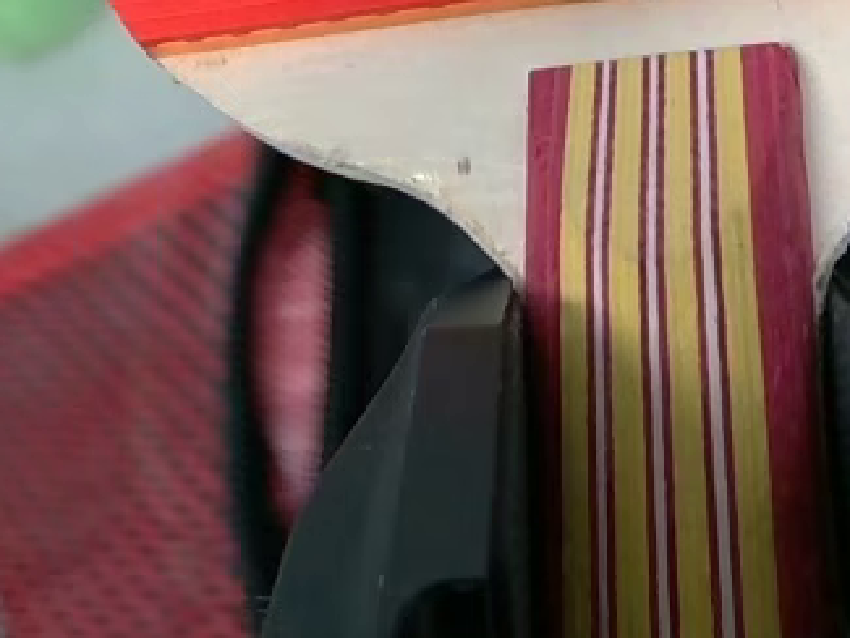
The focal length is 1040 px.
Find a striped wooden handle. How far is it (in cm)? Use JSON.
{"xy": [668, 333], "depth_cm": 8.2}
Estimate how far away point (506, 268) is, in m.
0.090
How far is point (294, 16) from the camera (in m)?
0.112
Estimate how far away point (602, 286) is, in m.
0.085
